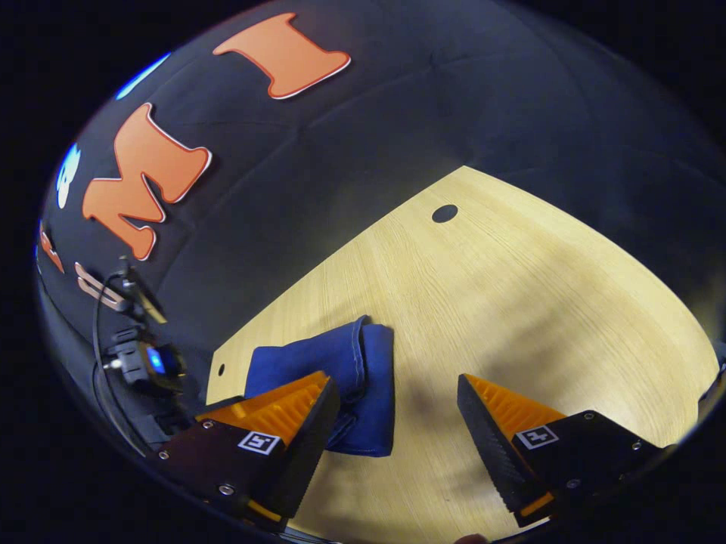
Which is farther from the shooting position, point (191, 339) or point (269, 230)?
point (191, 339)

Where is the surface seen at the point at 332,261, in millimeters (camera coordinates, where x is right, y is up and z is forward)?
(-74, 28, 580)

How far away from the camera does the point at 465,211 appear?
15.05 inches

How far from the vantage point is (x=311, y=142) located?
1.310 ft

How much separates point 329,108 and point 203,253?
0.46m

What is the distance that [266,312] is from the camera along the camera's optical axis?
0.66 meters

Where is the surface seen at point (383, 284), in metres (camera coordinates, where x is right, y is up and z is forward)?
(0.033, -0.024, 0.400)

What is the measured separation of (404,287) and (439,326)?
0.334 ft

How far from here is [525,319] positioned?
0.682 feet

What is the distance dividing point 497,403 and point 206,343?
95.0cm

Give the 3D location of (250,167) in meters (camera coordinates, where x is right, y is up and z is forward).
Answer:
(-0.227, 0.232, 0.399)

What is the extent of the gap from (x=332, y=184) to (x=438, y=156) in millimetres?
250

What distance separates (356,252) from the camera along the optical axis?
532 millimetres

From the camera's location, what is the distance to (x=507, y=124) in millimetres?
354

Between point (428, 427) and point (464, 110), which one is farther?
point (464, 110)

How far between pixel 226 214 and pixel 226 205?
2.4 centimetres

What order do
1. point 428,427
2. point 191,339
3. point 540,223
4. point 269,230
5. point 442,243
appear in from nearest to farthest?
point 428,427, point 540,223, point 442,243, point 269,230, point 191,339

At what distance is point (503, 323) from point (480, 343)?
35 millimetres

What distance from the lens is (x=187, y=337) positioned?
68.6 centimetres

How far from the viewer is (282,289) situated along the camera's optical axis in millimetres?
652

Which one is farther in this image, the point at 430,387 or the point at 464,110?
the point at 464,110

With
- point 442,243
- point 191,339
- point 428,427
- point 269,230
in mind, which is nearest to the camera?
point 428,427

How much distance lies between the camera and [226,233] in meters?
0.48
